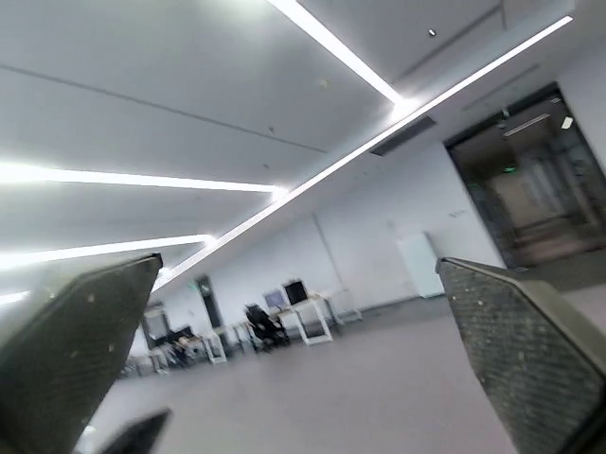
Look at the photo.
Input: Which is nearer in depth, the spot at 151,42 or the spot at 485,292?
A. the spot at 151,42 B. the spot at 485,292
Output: B
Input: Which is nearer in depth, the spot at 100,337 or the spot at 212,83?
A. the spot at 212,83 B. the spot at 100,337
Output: B
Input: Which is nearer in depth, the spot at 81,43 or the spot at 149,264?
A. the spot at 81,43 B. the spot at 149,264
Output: B
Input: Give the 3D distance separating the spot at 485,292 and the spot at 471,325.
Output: 13 mm
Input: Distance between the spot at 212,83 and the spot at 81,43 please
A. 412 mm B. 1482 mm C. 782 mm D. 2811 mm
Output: C
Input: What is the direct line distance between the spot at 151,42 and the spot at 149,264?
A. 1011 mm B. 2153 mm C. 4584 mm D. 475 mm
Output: B
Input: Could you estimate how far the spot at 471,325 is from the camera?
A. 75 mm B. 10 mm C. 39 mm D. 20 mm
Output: A
